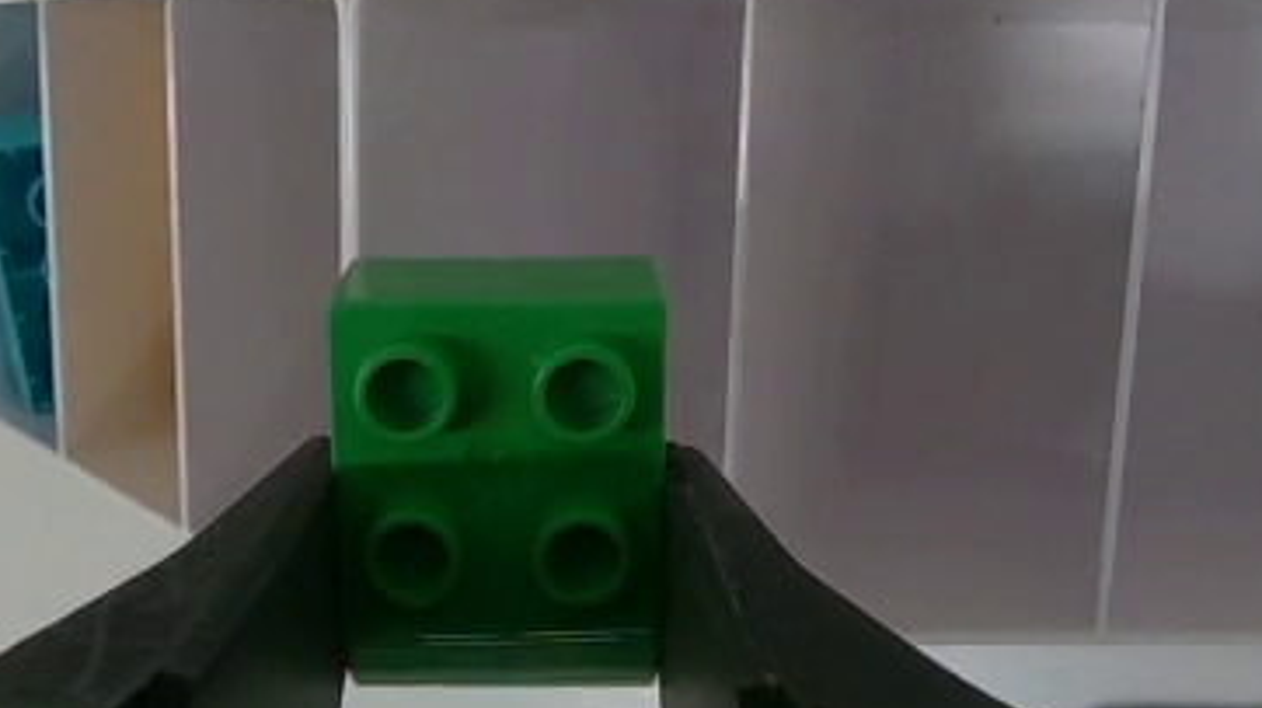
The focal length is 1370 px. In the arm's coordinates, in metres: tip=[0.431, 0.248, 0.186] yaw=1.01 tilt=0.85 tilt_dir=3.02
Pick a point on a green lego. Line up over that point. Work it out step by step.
Green lego: at (496, 469)
Going straight down, the gripper lands at: (503, 476)
Offset right in the picture ≈ 0.010 m
Offset up in the picture ≈ 0.006 m
Picture right, in the arm's axes = (cos(yaw), sin(yaw)) = (cos(1.01), sin(1.01)) = (0.532, 0.847)
Picture up, in the arm's axes = (-sin(yaw), cos(yaw)) = (-0.847, 0.532)
Move = offset right × picture right + offset up × picture up = 0.010 × (0.532, 0.847) + 0.006 × (-0.847, 0.532) = (0.000, 0.012) m
Goal = tip + move = (0.431, 0.248) + (0.000, 0.012) = (0.431, 0.260) m
Distance to move = √(0.000² + 0.012²) = 0.012 m
Lined up to begin with (within 0.02 m)? 0.012 < 0.02, so yes
